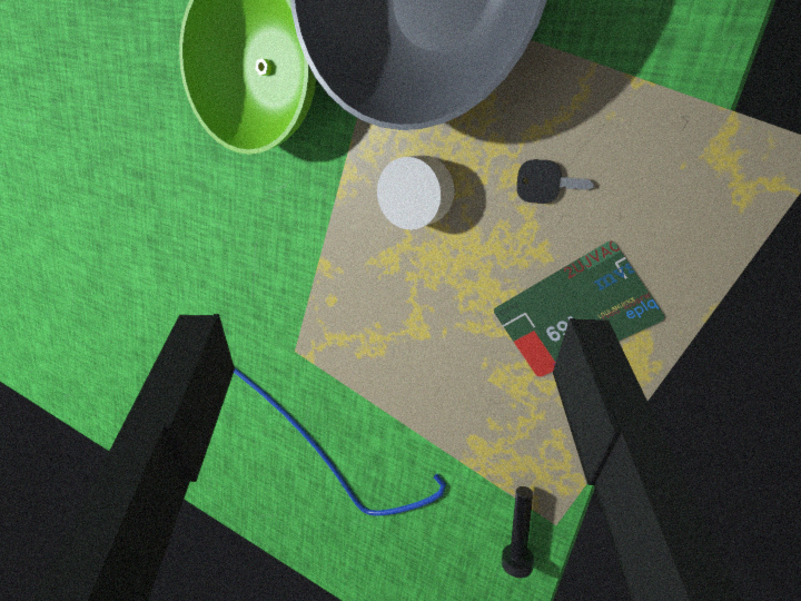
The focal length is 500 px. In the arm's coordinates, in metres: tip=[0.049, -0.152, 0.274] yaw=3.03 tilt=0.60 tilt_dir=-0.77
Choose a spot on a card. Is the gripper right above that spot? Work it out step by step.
Card: at (579, 297)
Spot straight below the gripper: (536, 237)
Gap right in the image ≈ 0.029 m
Gap up in the image ≈ -0.033 m
Image right, in the arm's axes = (cos(yaw), sin(yaw)) = (cos(3.03), sin(3.03)) = (-0.994, 0.111)
Image up, in the arm's axes = (-sin(yaw), cos(yaw)) = (-0.111, -0.994)
Move = gap right * image right + gap up * image up = 0.029 * (-0.994, 0.111) + (-0.033) * (-0.111, -0.994) = (-0.025, 0.036) m
New position = tip + move = (0.049, -0.152) + (-0.025, 0.036) = (0.024, -0.116) m
Length of the move = sqrt((-0.025)^2 + 0.036^2) = 0.044 m
Lined up (within 0.02 m)? 0.044 >= 0.02, so no
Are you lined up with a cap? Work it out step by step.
Cap: at (415, 191)
Spot straight below the gripper: (536, 237)
Gap right in the image ≈ -0.071 m
Gap up in the image ≈ 0.024 m
Image right, in the arm's axes = (cos(yaw), sin(yaw)) = (cos(3.03), sin(3.03)) = (-0.994, 0.111)
Image up, in the arm's axes = (-sin(yaw), cos(yaw)) = (-0.111, -0.994)
Move = gap right * image right + gap up * image up = -0.071 * (-0.994, 0.111) + 0.024 * (-0.111, -0.994) = (0.068, -0.032) m
New position = tip + move = (0.049, -0.152) + (0.068, -0.032) = (0.117, -0.184) m
Length of the move = sqrt(0.068^2 + (-0.032)^2) = 0.075 m
Lined up (within 0.02 m)? 0.075 >= 0.02, so no
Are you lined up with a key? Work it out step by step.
Key: at (545, 181)
Spot straight below the gripper: (536, 237)
Gap right in the image ≈ 0.002 m
Gap up in the image ≈ 0.032 m
Image right, in the arm's axes = (cos(yaw), sin(yaw)) = (cos(3.03), sin(3.03)) = (-0.994, 0.111)
Image up, in the arm's axes = (-sin(yaw), cos(yaw)) = (-0.111, -0.994)
Move = gap right * image right + gap up * image up = 0.002 * (-0.994, 0.111) + 0.032 * (-0.111, -0.994) = (-0.006, -0.032) m
New position = tip + move = (0.049, -0.152) + (-0.006, -0.032) = (0.043, -0.184) m
Length of the move = sqrt((-0.006)^2 + (-0.032)^2) = 0.033 m
Lined up (within 0.02 m)? 0.033 >= 0.02, so no
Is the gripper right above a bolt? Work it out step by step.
Bolt: at (518, 550)
Spot straight below the gripper: (536, 237)
Gap right in the image ≈ 0.015 m (measured parallel to the ground, though from here the point appears left of the landing spot)
Gap up in the image ≈ -0.222 m
Image right, in the arm's axes = (cos(yaw), sin(yaw)) = (cos(3.03), sin(3.03)) = (-0.994, 0.111)
Image up, in the arm's axes = (-sin(yaw), cos(yaw)) = (-0.111, -0.994)
Move = gap right * image right + gap up * image up = 0.015 * (-0.994, 0.111) + (-0.222) * (-0.111, -0.994) = (0.010, 0.222) m
New position = tip + move = (0.049, -0.152) + (0.010, 0.222) = (0.059, 0.070) m
Length of the move = sqrt(0.010^2 + 0.222^2) = 0.222 m
Lined up (within 0.02 m)? 0.222 >= 0.02, so no
